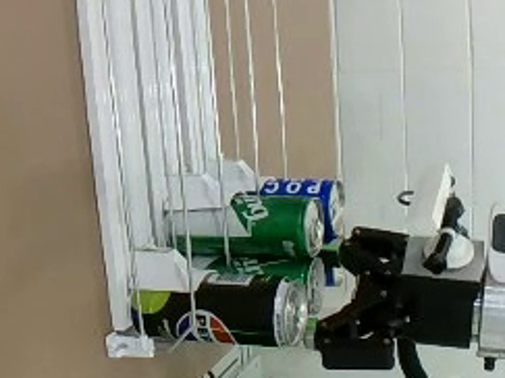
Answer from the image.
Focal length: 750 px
Q: Asked which side of the blue can at x=329, y=192 the black can at x=250, y=310 is on, which answer would be a lie, right or left?
A: right
Q: From the camera's angle, does the black can at x=250, y=310 head right if it's pushed away from the blue can at x=329, y=192?
A: no
Q: Rotate this image 180 degrees: would the green-and-black can at x=264, y=227 then appear higher than the black can at x=250, y=310?
A: no
Q: If the robot must leave behind whichever item appears nearer the bottom of the photo, which of the blue can at x=329, y=192 or the black can at x=250, y=310 does it take?
A: the blue can
